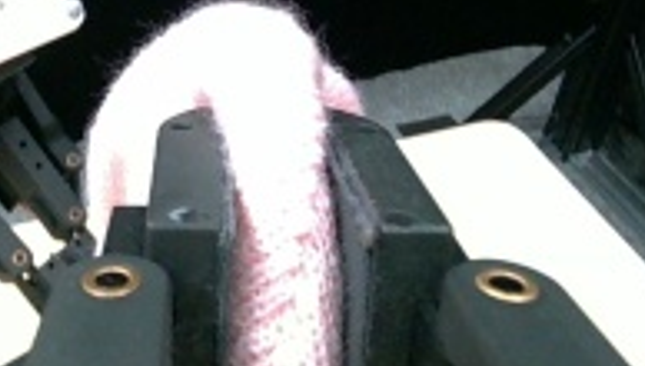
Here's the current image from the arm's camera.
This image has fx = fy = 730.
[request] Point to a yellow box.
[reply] No yellow box in this image.
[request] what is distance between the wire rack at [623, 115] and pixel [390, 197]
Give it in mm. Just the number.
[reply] No wire rack in view.
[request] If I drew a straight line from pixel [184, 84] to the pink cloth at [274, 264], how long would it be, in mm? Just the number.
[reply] 40
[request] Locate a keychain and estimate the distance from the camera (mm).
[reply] Not visible.
